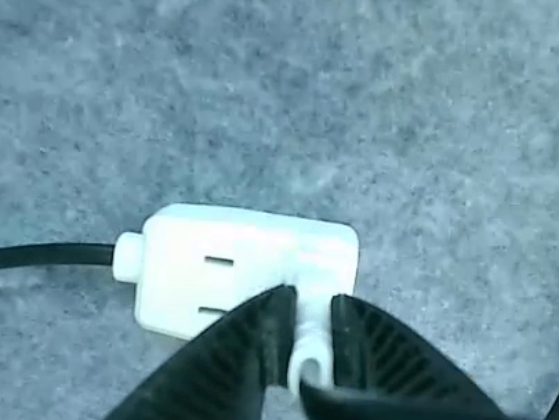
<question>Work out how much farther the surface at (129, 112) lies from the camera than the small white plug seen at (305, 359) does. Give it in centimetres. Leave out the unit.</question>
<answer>2.4</answer>
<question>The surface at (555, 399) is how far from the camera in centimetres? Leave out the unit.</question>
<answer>14.6</answer>
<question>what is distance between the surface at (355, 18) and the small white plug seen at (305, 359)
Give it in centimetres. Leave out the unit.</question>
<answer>6.9</answer>
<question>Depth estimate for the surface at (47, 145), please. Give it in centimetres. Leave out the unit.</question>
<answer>14.7</answer>
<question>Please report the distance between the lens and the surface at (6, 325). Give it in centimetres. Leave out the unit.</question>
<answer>16.3</answer>
